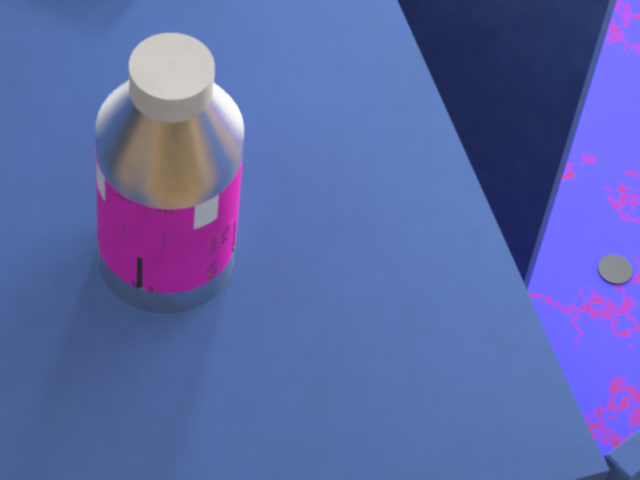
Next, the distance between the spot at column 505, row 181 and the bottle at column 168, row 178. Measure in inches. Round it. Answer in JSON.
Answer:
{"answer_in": 20}
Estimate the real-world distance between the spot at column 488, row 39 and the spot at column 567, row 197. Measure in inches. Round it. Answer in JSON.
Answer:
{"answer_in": 11}
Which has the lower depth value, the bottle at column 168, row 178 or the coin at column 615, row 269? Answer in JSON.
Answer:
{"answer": "bottle"}
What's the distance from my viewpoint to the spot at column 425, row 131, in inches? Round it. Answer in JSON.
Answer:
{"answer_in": 34}
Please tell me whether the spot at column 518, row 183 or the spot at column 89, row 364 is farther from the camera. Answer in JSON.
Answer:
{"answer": "spot at column 518, row 183"}
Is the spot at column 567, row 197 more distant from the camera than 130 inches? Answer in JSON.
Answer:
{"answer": false}
